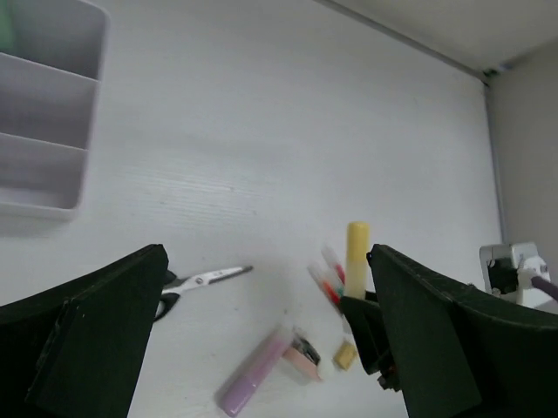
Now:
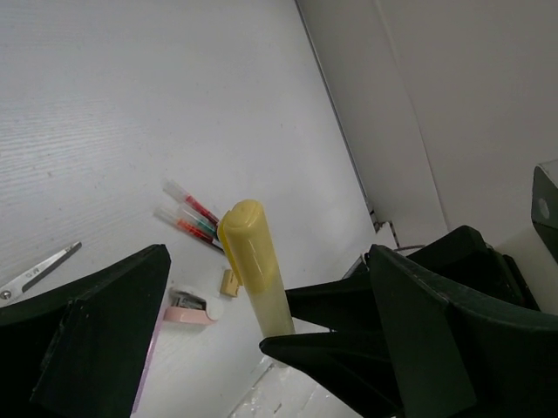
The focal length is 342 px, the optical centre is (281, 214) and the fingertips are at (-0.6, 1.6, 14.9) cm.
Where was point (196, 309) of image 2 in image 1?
[310, 361]
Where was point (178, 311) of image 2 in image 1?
[296, 354]
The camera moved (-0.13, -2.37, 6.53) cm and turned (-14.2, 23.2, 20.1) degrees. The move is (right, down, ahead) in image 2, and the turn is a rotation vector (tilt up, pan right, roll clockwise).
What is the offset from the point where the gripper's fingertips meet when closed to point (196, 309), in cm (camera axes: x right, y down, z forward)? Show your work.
Match in image 1: (310, 361)
Lens distortion: small
Without the rotation = (310, 361) rotated by (14.2, -23.2, -20.1) degrees = (206, 277)
Parallax in y = 277 - 309 = -32 px
Pixels from centre = 277 - 214 = 63 px
Depth = (focal length × move down - pixels from centre × move ahead) / parallax = (342 × (-2.37) - 63 × 6.53) / (-32) = (-810.54 - 411.39) / (-32) = -1221.93 / (-32) = 38.2 cm
Right of the camera = (x - centre x) × depth / focal length = (196 - 281) × 38.2 / 342 = -9.5 cm
Down from the camera = (y - centre y) × depth / focal length = (309 - 214) × 38.2 / 342 = 10.6 cm
From the fingertips = (right, down, depth) - fingertips = (-9.5, 10.6, 38.2) - (-0.6, 1.6, 14.9) = (-8.9, 9.0, 23.3) cm
Between the fingers? no
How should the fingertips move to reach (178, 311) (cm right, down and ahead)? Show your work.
Match in image 1: (296, 354)
Lens distortion: small
Without the rotation = (296, 354) rotated by (14.2, -23.2, -20.1) degrees = (191, 278)
Parallax in y = 278 - 311 = -33 px
Pixels from centre = 278 - 214 = 64 px
Depth = (focal length × move down - pixels from centre × move ahead) / parallax = (342 × (-2.37) - 64 × 6.53) / (-33) = (-810.54 - 417.92) / (-33) = -1228.46 / (-33) = 37.2 cm
Right of the camera = (x - centre x) × depth / focal length = (178 - 281) × 37.2 / 342 = -11.2 cm
Down from the camera = (y - centre y) × depth / focal length = (311 - 214) × 37.2 / 342 = 10.6 cm
From the fingertips = (right, down, depth) - fingertips = (-11.2, 10.6, 37.2) - (-0.6, 1.6, 14.9) = (-10.6, 9.0, 22.3) cm
Between the fingers? no
